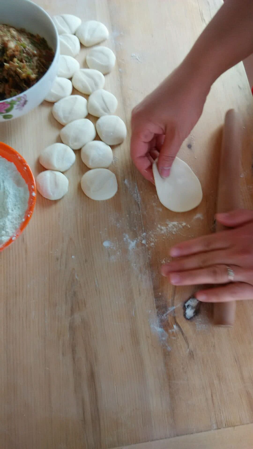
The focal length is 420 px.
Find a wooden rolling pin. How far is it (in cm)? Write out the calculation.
Pixel: (228, 195)
Edges: (224, 324), (231, 109)
Apparent size = sqrt((231 - 224)^2 + (324 - 109)^2) = 215 px
Real size: about 29.6 cm
Depth = focal length * real size / apparent size = 420 * 29.6 / 215 = 57.8 cm
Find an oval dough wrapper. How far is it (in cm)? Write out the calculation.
Pixel: (178, 187)
Edges: (155, 161), (191, 208)
Apparent size = sqrt((191 - 155)^2 + (208 - 161)^2) = 59 px
Real size: about 8.1 cm
Depth = focal length * real size / apparent size = 420 * 8.1 / 59 = 57.7 cm
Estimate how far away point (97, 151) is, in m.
0.584
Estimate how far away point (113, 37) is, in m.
0.662
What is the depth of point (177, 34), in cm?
66.9
